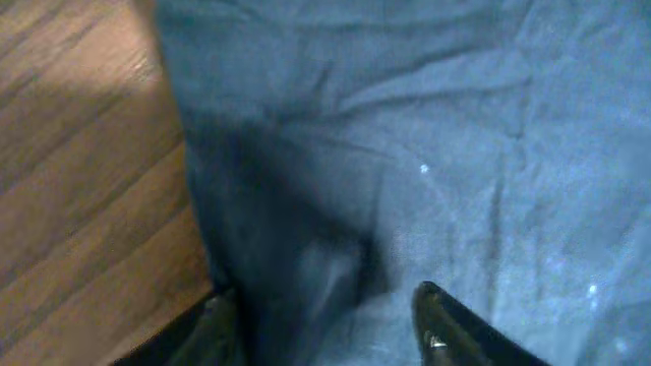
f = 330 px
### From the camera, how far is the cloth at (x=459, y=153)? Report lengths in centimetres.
11.5 centimetres

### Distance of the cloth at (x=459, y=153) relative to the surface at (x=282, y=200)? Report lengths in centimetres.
6.4 centimetres

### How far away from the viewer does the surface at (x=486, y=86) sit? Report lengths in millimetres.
116 millimetres

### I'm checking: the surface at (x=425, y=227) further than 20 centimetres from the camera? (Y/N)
N

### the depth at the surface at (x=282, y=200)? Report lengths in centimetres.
9.9 centimetres

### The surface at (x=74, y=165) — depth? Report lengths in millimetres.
85 millimetres

